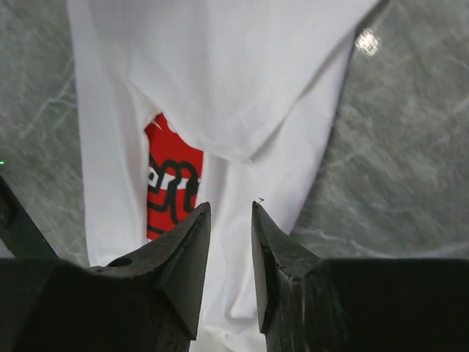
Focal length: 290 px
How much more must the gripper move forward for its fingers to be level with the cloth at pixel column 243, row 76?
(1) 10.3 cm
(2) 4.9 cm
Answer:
1
